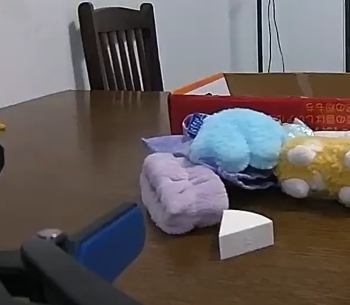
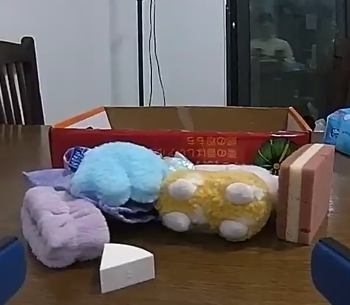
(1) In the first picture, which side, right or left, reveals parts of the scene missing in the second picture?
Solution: Left
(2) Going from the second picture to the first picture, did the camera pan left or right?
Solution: Left
